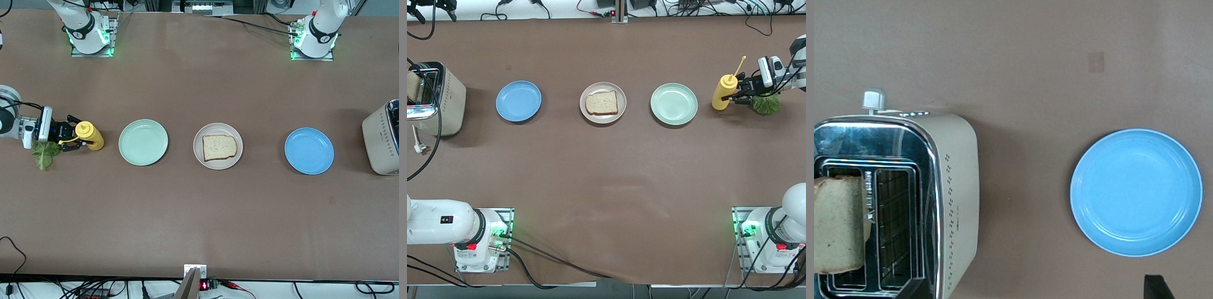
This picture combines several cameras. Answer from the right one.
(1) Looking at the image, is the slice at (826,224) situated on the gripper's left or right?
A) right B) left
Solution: B) left
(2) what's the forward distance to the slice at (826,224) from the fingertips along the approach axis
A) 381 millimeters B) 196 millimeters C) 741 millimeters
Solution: B) 196 millimeters
